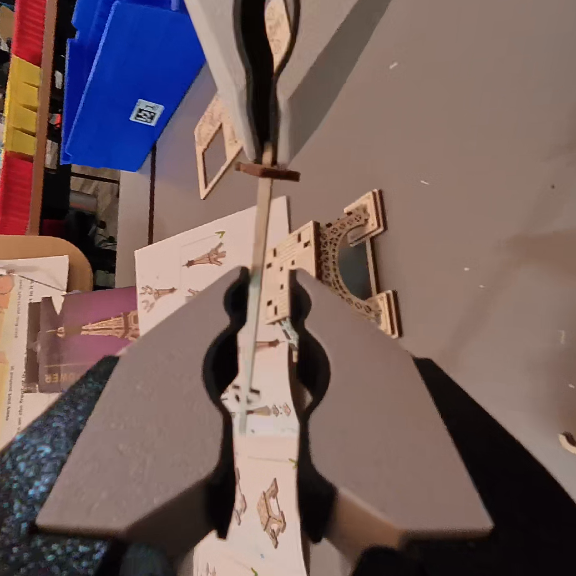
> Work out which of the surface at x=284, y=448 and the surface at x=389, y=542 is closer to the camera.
The surface at x=389, y=542
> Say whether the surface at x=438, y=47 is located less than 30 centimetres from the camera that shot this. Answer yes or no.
Yes
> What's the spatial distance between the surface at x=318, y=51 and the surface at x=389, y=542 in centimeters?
9.8 centimetres
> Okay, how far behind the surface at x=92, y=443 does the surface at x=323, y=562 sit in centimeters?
17.5 centimetres
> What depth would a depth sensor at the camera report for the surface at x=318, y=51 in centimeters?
10.4 centimetres
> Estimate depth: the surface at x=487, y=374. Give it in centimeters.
18.8 centimetres
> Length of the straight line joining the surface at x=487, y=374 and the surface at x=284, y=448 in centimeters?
15.0 centimetres
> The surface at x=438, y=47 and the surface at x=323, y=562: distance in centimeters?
28.3 centimetres
